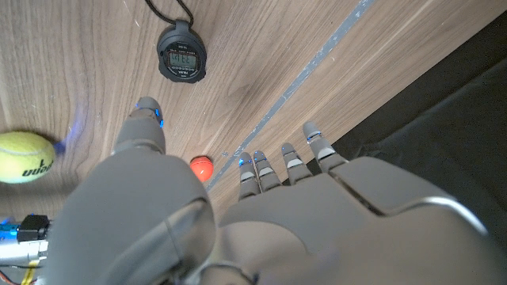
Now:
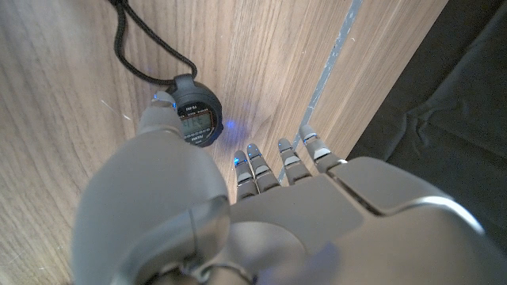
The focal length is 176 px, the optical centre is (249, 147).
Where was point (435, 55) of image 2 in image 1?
[399, 108]
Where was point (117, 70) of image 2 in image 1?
out of view
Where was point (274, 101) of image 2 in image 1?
[254, 75]
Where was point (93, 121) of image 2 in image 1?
[112, 13]
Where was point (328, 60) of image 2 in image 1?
[307, 65]
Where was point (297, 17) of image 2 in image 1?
[289, 16]
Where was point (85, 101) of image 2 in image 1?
out of view
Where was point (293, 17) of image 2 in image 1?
[285, 14]
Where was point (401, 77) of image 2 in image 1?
[371, 114]
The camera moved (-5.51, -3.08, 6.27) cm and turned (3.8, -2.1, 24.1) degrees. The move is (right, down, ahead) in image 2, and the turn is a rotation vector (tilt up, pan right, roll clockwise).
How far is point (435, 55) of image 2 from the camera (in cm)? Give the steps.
In image 1: (399, 108)
Lens distortion: small, but non-square pixels can throw off triangulation
Depth ≈ 33.8 cm
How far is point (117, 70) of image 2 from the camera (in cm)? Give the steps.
In image 1: out of view, so can't triangulate
Depth ≈ 13.0 cm
